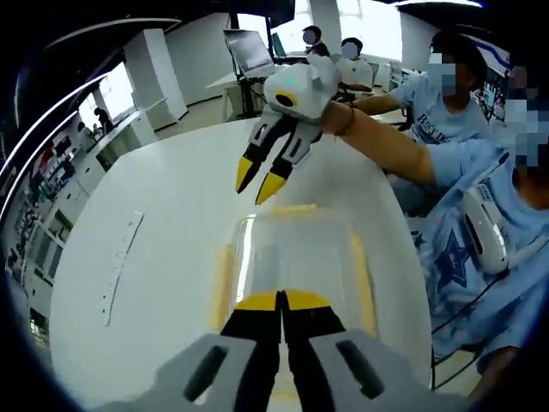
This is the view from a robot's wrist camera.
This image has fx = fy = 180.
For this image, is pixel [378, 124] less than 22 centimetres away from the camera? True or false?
false
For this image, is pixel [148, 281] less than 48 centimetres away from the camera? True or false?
true
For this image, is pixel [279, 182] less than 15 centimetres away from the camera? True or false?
false
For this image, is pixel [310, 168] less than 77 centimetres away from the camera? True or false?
true
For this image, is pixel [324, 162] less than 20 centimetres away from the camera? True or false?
false
